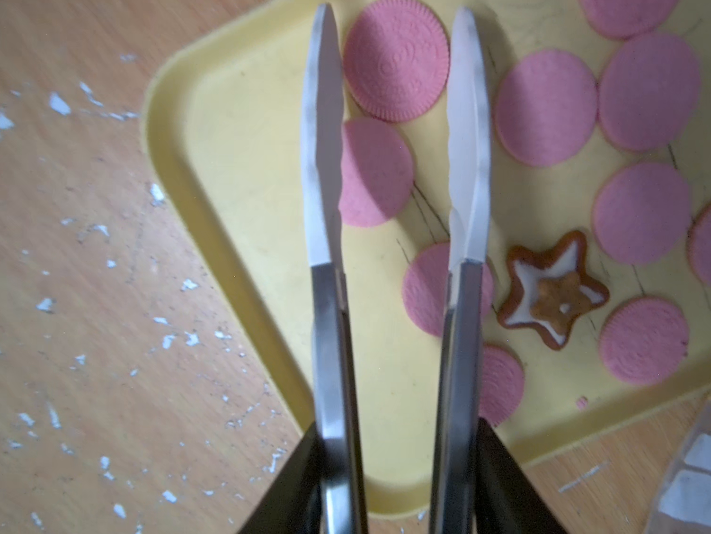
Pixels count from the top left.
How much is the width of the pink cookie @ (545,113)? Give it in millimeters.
44
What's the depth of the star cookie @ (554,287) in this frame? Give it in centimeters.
13.5
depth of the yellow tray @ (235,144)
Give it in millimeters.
136
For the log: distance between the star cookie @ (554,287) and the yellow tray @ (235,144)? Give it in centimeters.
14.7
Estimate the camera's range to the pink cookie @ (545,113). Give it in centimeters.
13.5
